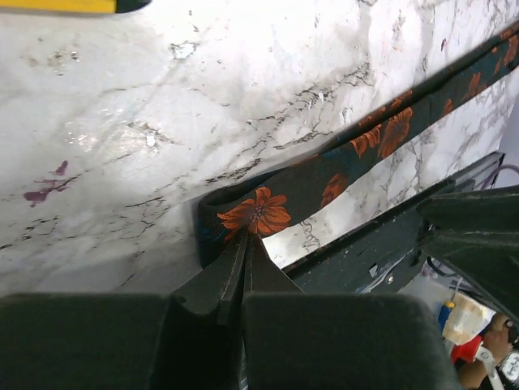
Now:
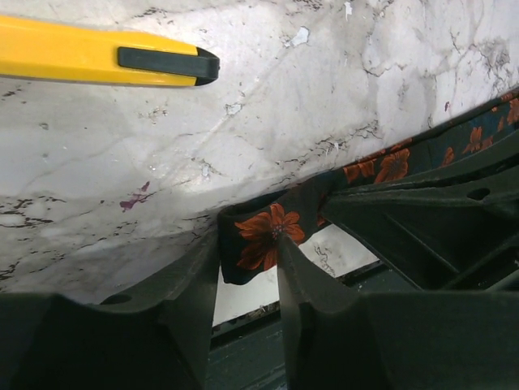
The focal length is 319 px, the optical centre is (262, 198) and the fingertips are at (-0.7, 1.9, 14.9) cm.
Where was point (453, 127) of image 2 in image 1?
[455, 75]
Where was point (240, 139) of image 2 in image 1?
[196, 93]
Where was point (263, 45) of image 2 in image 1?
out of view
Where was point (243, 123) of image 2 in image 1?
[199, 70]
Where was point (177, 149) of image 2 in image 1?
[104, 111]
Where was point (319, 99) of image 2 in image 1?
[299, 36]
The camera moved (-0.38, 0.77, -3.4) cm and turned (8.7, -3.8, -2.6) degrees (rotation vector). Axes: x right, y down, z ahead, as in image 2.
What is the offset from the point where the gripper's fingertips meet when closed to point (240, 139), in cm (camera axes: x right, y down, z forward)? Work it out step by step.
Match in image 1: (196, 93)
Lens distortion: small
Corrected for the turn = (196, 93) rotated by (-8.7, 3.8, 2.6) degrees = (223, 143)
Parallax in x = 223 - 240 = -17 px
Pixels from centre = 223 - 262 = -39 px
Depth = (focal length * move right - pixels from centre * move ahead) / parallax = (319 * (-0.38) - (-39) * (-3.4)) / (-17) = (-121.22 - 132.6) / (-17) = -253.82 / (-17) = 14.9 cm
Right of the camera = (x - centre x) * depth / focal length = (240 - 262) * 14.9 / 319 = -1.0 cm
Down from the camera = (y - centre y) * depth / focal length = (139 - 198) * 14.9 / 319 = -2.8 cm
From the fingertips = (right, down, depth) - fingertips = (-1.0, -2.8, 14.9) - (-0.7, 1.9, 14.9) = (-0.3, -4.7, 0.0) cm
If I closed now, would that point be between the fingertips? no
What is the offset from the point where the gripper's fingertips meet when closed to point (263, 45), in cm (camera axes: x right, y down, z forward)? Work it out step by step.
Match in image 1: out of view, so can't triangulate
Estimated depth ≈ 14.7 cm
Right of the camera = (x - centre x) * depth / focal length = (263 - 262) * 14.7 / 319 = 0.0 cm
Down from the camera = (y - centre y) * depth / focal length = (45 - 198) * 14.7 / 319 = -7.1 cm
From the fingertips = (right, down, depth) - fingertips = (0.0, -7.1, 14.7) - (-0.7, 1.9, 14.9) = (0.7, -9.0, -0.2) cm
If I closed now, would that point be between the fingertips? no
